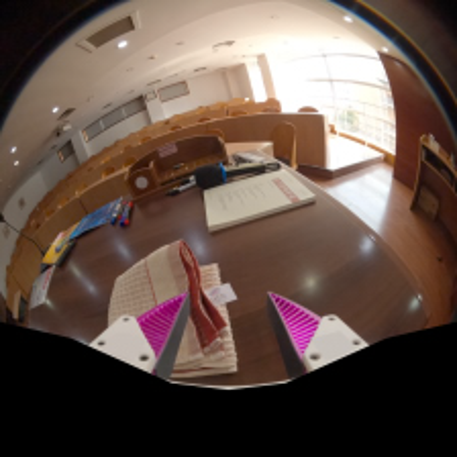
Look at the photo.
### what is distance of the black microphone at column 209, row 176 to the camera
51.3 cm

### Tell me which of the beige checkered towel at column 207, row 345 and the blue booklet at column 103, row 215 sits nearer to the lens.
the beige checkered towel

